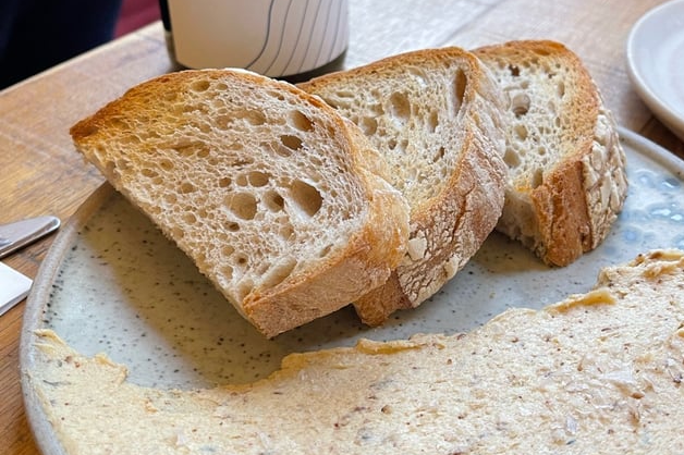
Input: Check whether the width of the slice of bread at (254, 191) is under 5 centimeters.
Output: No
Input: How far is the slice of bread at (254, 191) from me, looking through this camera? Measure in cm. Round it.
Output: 40
